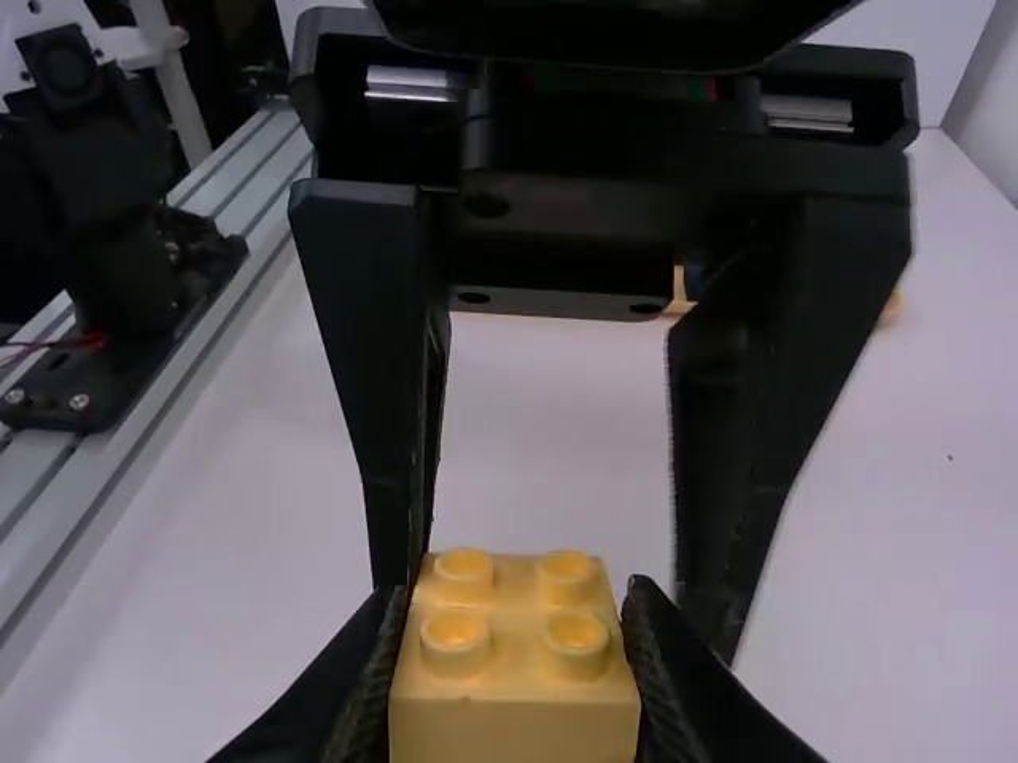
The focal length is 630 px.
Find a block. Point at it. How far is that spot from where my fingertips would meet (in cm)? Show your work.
Where the fingertips would meet: pixel (515, 617), depth ~ 9.5 cm
Block: pixel (512, 706), depth ~ 7.4 cm
Forward = object depth - fingertip depth = 7.4 - 9.5 = -2.1 cm
Right of the fingertips ~ 0.0 cm
Down from the fingertips ~ 0.3 cm
Straight-line distance = sqrt(forward**2 + right**2 + down**2) = sqrt((-2.1)**2 + 0.0**2 + 0.3**2) = 2.1 cm
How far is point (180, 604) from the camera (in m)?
0.314
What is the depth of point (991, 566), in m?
0.323
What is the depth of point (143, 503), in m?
0.359
